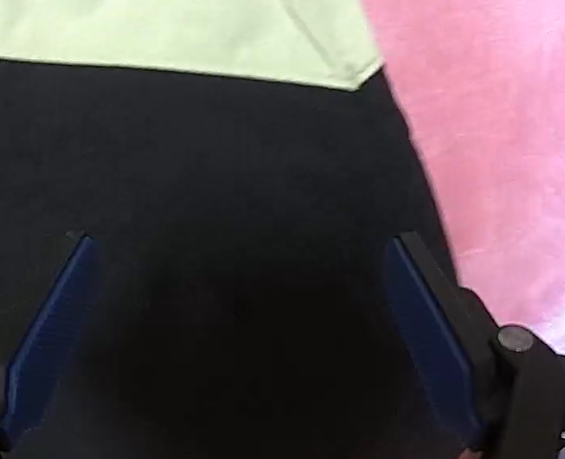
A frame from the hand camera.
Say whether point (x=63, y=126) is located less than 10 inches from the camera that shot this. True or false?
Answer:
true
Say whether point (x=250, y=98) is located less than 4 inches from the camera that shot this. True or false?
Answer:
false
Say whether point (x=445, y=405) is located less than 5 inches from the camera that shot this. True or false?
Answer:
true
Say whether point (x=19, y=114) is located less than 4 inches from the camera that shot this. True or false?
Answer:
false
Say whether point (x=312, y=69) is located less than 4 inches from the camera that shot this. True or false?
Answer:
false
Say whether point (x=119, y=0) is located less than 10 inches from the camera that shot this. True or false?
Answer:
true
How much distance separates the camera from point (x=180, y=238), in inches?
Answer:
about 8.9 inches
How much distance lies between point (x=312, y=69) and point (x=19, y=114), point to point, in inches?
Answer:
about 5.6 inches
